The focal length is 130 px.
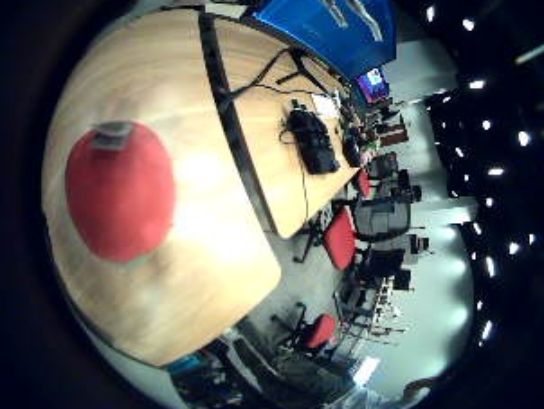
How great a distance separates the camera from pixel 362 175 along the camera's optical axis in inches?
64.53

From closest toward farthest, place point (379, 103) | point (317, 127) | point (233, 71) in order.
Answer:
1. point (233, 71)
2. point (317, 127)
3. point (379, 103)

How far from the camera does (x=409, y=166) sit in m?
3.04

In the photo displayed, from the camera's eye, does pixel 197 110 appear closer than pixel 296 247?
Yes

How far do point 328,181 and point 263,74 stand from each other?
41.7 cm

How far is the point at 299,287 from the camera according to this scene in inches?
53.12

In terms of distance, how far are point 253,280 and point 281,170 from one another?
242mm

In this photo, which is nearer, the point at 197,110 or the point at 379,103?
the point at 197,110

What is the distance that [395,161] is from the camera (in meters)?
1.39

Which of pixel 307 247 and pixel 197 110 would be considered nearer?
pixel 197 110

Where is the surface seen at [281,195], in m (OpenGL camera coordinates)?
(0.023, 0.020, -0.319)

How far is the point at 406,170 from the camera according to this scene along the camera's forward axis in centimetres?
308.7

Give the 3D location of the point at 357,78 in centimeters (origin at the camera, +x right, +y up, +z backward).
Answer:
(53.6, 79.9, -51.7)

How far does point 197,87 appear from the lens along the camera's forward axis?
149 mm

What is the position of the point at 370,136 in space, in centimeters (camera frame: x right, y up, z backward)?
(61.4, 41.7, -63.8)

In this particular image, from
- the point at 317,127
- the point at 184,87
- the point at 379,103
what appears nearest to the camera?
the point at 184,87

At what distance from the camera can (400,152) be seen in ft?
10.43

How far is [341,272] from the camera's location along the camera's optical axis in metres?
2.00

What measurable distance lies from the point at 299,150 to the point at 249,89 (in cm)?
21.5

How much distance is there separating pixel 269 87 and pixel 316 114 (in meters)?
0.26

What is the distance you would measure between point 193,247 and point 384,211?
4322 mm

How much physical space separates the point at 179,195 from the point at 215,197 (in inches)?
1.90

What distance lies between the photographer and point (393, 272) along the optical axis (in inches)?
53.11
